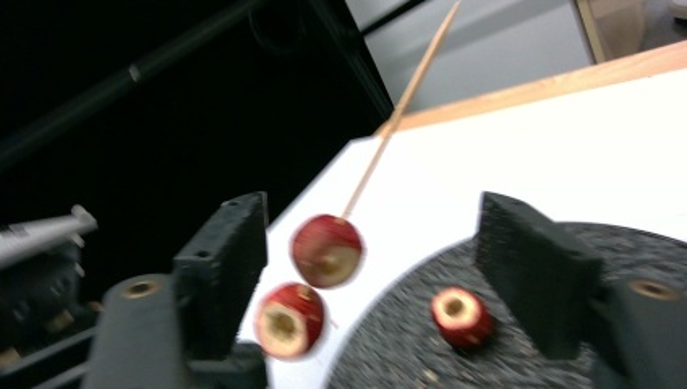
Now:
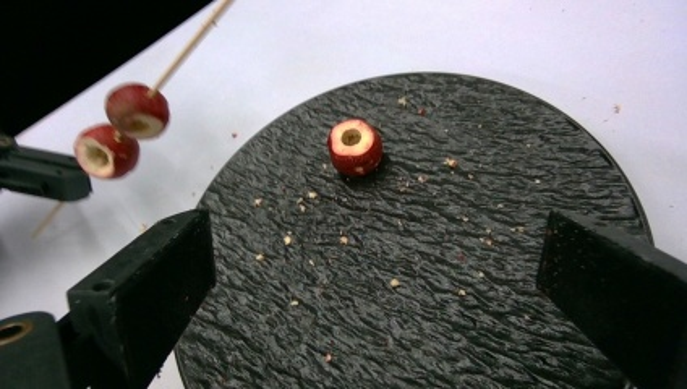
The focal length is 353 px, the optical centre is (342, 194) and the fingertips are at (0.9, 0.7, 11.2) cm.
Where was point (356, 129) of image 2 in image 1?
[457, 299]
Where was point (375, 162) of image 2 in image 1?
[487, 329]
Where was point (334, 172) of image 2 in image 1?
[447, 346]
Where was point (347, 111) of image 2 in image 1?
[442, 281]
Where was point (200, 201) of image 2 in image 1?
out of view
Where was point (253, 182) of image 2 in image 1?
[366, 371]
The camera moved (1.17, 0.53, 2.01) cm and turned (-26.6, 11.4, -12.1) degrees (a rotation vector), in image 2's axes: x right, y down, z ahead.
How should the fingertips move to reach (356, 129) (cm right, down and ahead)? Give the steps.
Same point in image 1: (457, 299)
Lens distortion: small
Without the rotation = (457, 299) rotated by (26.6, -11.4, 12.1) degrees = (374, 144)
Disparity in x = 374 − 356 = 18 px
Pixels from centre = 374 − 342 = 32 px
Depth = (focal length × move right − pixels from centre × move ahead) / disparity = (353 × 1.17 − 32 × 2.01) / 18 = (413.01 − 64.32) / 18 = 348.69 / 18 = 19.4 cm
Right of the camera = (x − centre x) × depth / focal length = (356 − 342) × 19.4 / 353 = 0.8 cm
Down from the camera = (y − centre y) × depth / focal length = (129 − 194) × 19.4 / 353 = -3.6 cm
Offset = (right, down, depth) − fingertips = (0.8, -3.6, 19.4) − (0.9, 0.7, 11.2) = (-0.1, -4.3, 8.2) cm
Is that point where the fingertips would close? no
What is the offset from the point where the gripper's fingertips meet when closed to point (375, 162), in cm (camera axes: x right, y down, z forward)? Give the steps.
Same point in image 1: (487, 329)
Lens distortion: small
Without the rotation = (487, 329) rotated by (26.6, -11.4, 12.1) degrees = (391, 174)
Disparity in x = 391 − 375 = 16 px
Pixels from centre = 391 − 342 = 49 px
Depth = (focal length × move right − pixels from centre × move ahead) / disparity = (353 × 1.17 − 49 × 2.01) / 16 = (413.01 − 98.49) / 16 = 314.52 / 16 = 19.7 cm
Right of the camera = (x − centre x) × depth / focal length = (375 − 342) × 19.7 / 353 = 1.8 cm
Down from the camera = (y − centre y) × depth / focal length = (162 − 194) × 19.7 / 353 = -1.8 cm
Offset = (right, down, depth) − fingertips = (1.8, -1.8, 19.7) − (0.9, 0.7, 11.2) = (0.9, -2.5, 8.5) cm
Is that point where the fingertips would close? no
